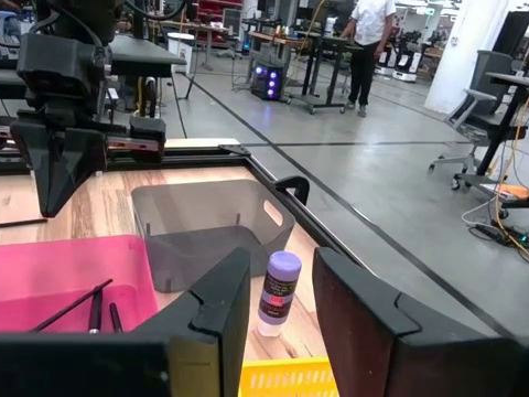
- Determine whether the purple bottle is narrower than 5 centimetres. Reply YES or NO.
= YES
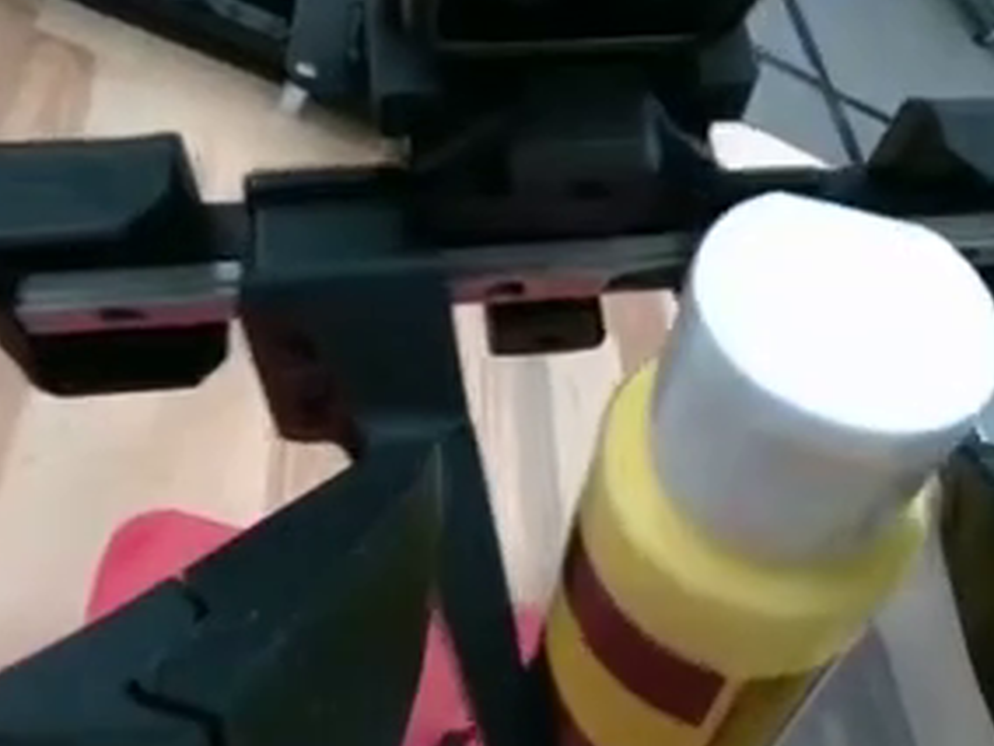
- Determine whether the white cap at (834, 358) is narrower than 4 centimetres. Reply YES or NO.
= YES
